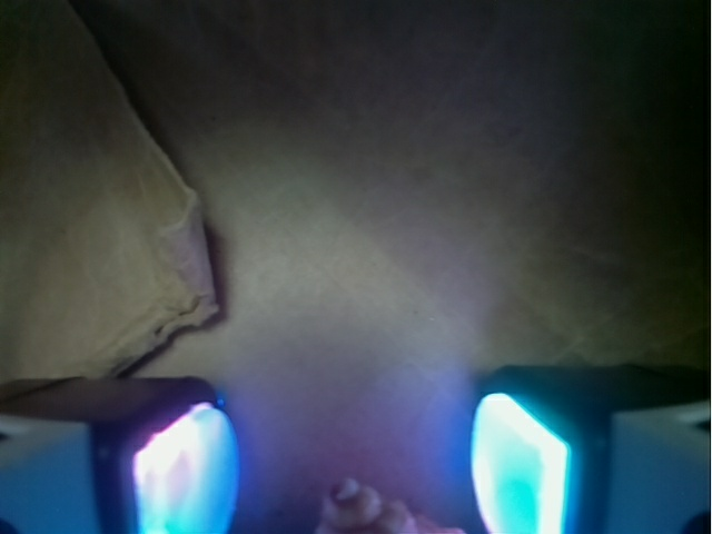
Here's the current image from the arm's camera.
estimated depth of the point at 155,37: 7 cm
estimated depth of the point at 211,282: 7 cm
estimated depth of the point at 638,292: 6 cm
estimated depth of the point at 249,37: 7 cm
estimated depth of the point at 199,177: 7 cm
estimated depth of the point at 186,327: 7 cm
